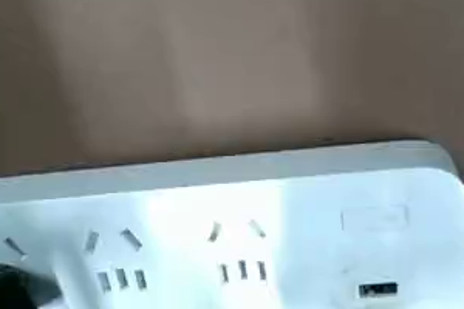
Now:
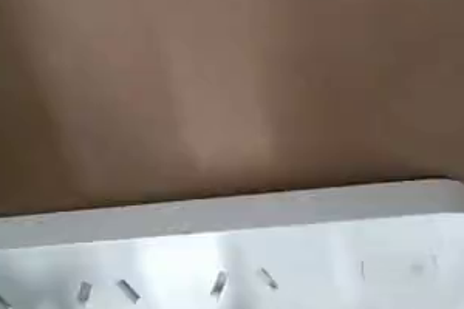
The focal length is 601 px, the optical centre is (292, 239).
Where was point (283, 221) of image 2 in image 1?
[271, 176]
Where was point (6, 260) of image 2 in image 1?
[22, 212]
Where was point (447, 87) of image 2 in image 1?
[420, 55]
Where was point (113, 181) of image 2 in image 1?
[117, 142]
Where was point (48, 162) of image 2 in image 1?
[57, 125]
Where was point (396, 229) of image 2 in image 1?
[372, 182]
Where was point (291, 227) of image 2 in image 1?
[278, 181]
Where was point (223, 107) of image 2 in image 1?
[217, 73]
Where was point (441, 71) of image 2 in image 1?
[415, 41]
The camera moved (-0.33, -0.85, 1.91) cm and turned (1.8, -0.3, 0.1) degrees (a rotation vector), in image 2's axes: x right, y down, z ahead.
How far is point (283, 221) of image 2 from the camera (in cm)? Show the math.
In image 1: (271, 176)
Lens distortion: small
Corrected for the turn = (271, 176) rotated by (-1.8, 0.3, -0.1) degrees = (274, 195)
Disparity in y = 195 - 221 = -26 px
Pixels from centre = 195 - 239 = -44 px
Depth = (focal length · move down - pixels from centre · move ahead) / disparity = (601 · (-0.85) - (-44) · 1.91) / (-26) = (-510.85 - (-84.04)) / (-26) = -426.81 / (-26) = 16.4 cm
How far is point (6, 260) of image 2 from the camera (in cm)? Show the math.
In image 1: (22, 212)
Lens distortion: small
Corrected for the turn = (22, 212) rotated by (-1.8, 0.3, -0.1) degrees = (26, 231)
Disparity in y = 231 - 260 = -29 px
Pixels from centre = 231 - 239 = -8 px
Depth = (focal length · move down - pixels from centre · move ahead) / disparity = (601 · (-0.85) - (-8) · 1.91) / (-29) = (-510.85 - (-15.28)) / (-29) = -495.57 / (-29) = 17.1 cm
